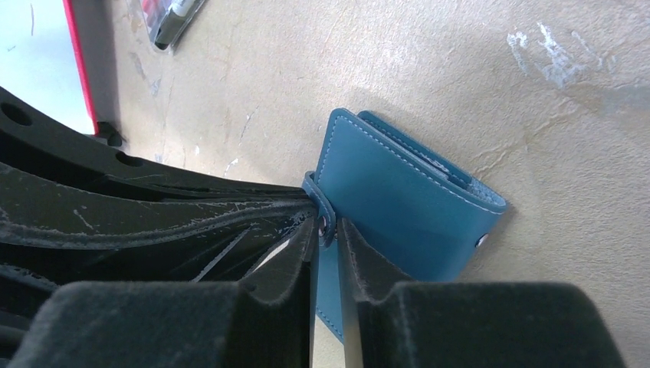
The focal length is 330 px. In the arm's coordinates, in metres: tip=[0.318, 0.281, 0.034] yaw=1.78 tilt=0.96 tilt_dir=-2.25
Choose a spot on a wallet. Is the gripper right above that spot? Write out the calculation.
Wallet: at (423, 211)
Where the gripper would land: (360, 212)
Error right in the picture: about 0.042 m
Error up in the picture: about 0.011 m
Picture right, in the arm's axes = (cos(yaw), sin(yaw)) = (cos(1.78), sin(1.78)) = (-0.208, 0.978)
Picture up, in the arm's axes = (-sin(yaw), cos(yaw)) = (-0.978, -0.208)
Move = error right * picture right + error up * picture up = 0.042 * (-0.208, 0.978) + 0.011 * (-0.978, -0.208) = (-0.019, 0.039) m
Target = tip + move = (0.318, 0.281) + (-0.019, 0.039) = (0.299, 0.320) m
Length of the move = sqrt((-0.019)^2 + 0.039^2) = 0.043 m
Lined up (within 0.02 m)? 0.043 >= 0.02, so no
